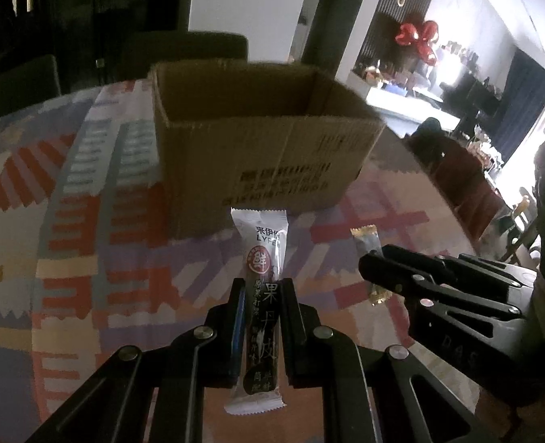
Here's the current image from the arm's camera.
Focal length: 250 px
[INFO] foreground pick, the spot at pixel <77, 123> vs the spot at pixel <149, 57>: spot at pixel <77, 123>
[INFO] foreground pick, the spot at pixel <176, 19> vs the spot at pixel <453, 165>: spot at pixel <453, 165>
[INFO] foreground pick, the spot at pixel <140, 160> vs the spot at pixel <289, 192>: spot at pixel <289, 192>
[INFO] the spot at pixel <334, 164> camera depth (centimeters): 26.6
